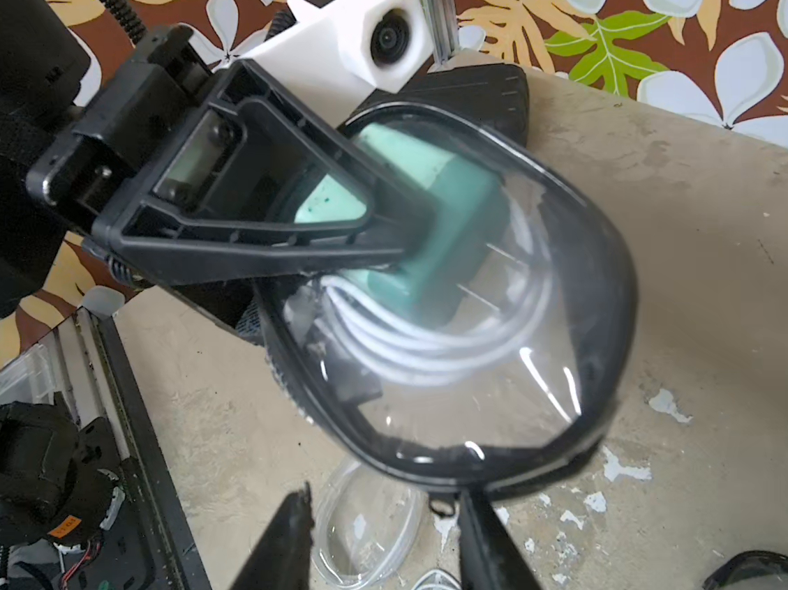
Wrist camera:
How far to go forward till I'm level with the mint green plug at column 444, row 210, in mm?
Approximately 45 millimeters.
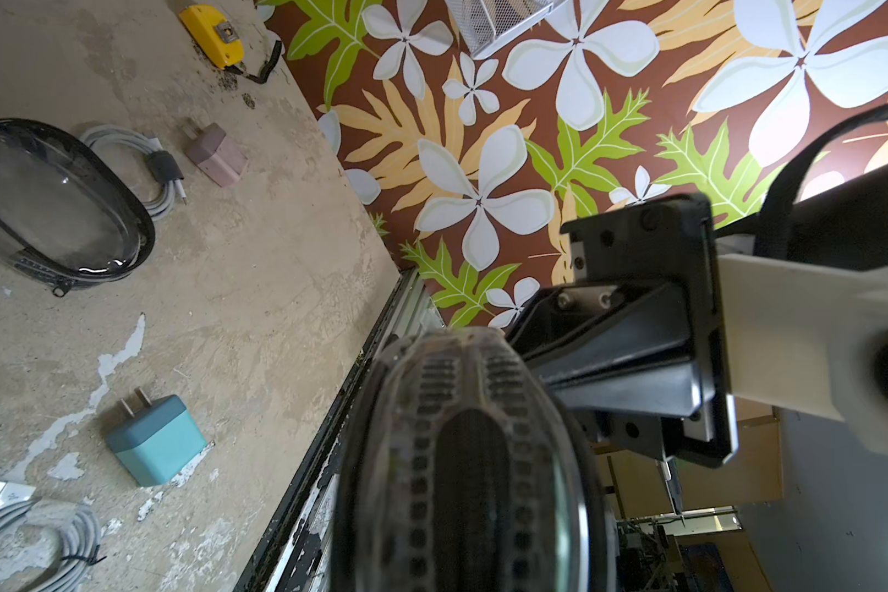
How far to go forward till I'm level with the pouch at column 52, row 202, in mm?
Approximately 202 millimeters.
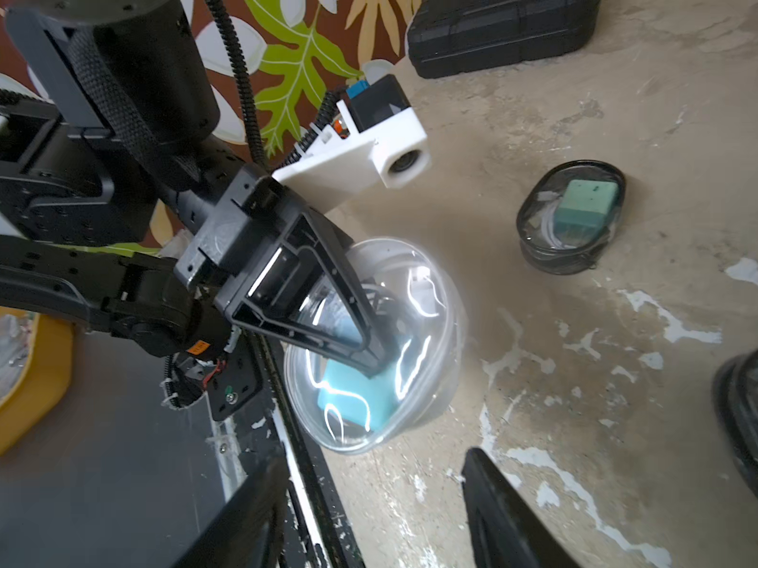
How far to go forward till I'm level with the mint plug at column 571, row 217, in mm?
Approximately 234 millimeters.
